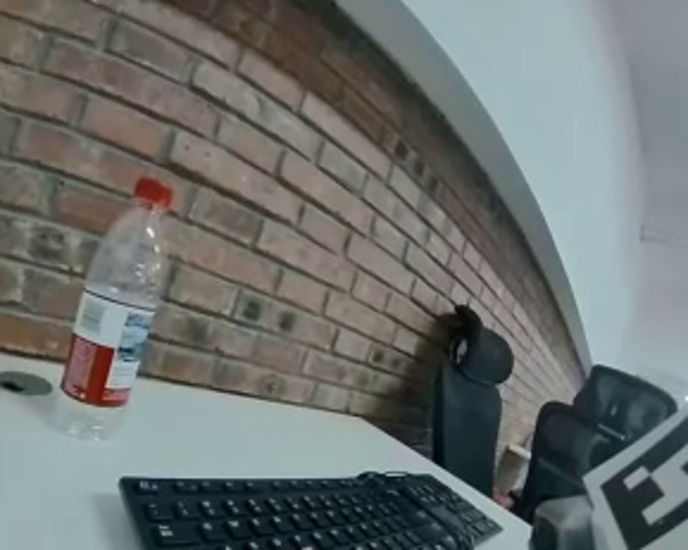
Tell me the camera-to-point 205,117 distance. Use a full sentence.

From the viewpoint of this photo, point 205,117 is 0.497 metres away.

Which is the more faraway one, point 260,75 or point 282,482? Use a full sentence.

Between point 260,75 and point 282,482, the object deeper in the scene is point 260,75.

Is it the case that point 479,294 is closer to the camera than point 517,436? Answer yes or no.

yes

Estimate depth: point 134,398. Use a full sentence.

Point 134,398 appears at a camera distance of 0.359 metres.

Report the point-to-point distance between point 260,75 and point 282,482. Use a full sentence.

A straight line from point 260,75 to point 282,482 would be 0.569 metres long.

